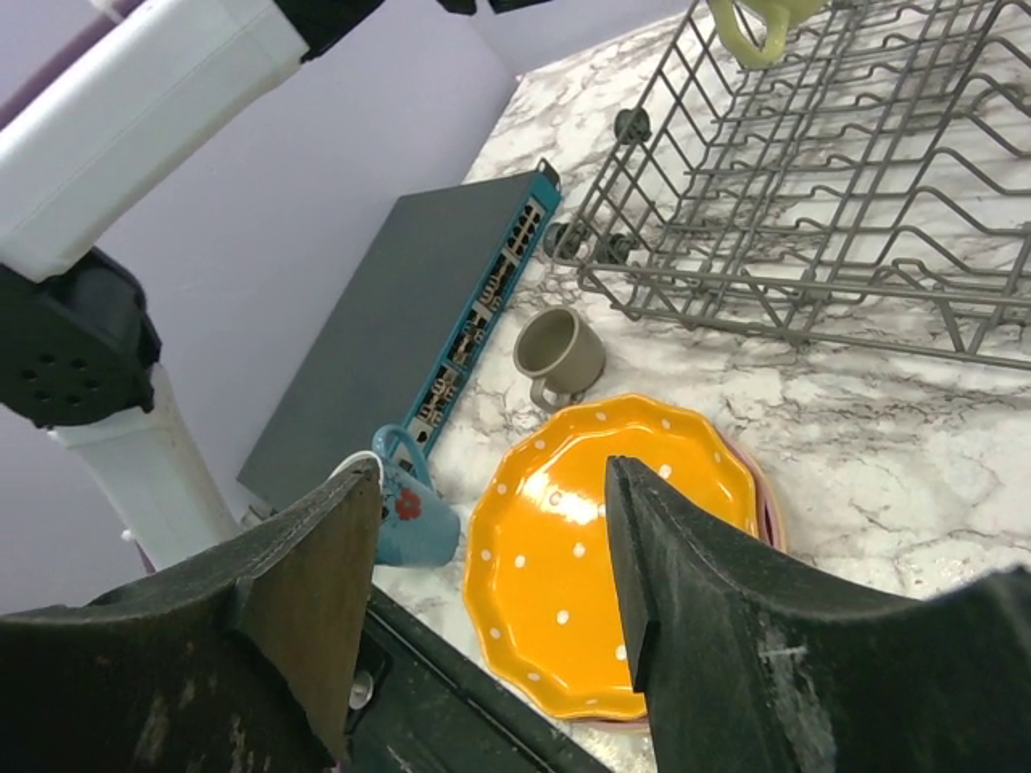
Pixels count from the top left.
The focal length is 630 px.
In this photo, the way the scalloped orange dotted plate at (538, 570) must go, left or right, to reach the dish rack at (832, 197) is right.
Vertical direction in the photo, the grey mug at (564, 361) to the blue mug at (421, 527): down.
The side of the image the grey mug at (564, 361) must move toward to reach the dish rack at (832, 197) is the right.
The vertical direction in the picture that takes the grey mug at (564, 361) to the dish rack at (832, 197) is up.
Left/right direction to push the dish rack at (832, 197) to the blue mug at (421, 527): left.
For the dish rack at (832, 197) versus the scalloped orange dotted plate at (538, 570) in the camera frame, the vertical direction is up.
